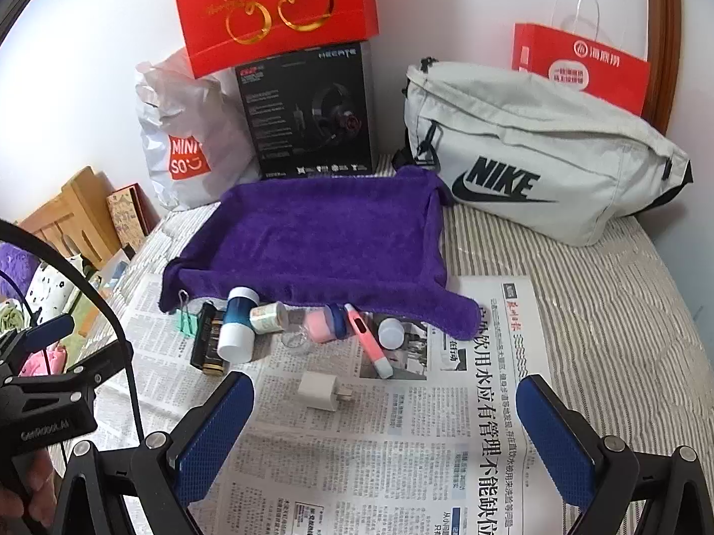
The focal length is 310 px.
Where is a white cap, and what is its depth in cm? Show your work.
Pixel: (392, 333)
Edge pixels: (391, 318), (391, 350)
Size in the image = 350 - 318 = 32 px
Actual size ~ 2.9 cm
Distance from the camera = focal length * actual size / size in the image = 310 * 2.9 / 32 = 28.1 cm
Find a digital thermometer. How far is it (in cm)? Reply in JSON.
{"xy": [365, 339], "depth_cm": 27.8}
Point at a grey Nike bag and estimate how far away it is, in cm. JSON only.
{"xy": [540, 162], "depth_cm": 31.5}
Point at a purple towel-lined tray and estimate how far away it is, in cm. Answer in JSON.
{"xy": [325, 232], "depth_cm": 40.5}
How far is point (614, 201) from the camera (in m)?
0.287
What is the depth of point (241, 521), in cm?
17.5
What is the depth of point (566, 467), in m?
0.065
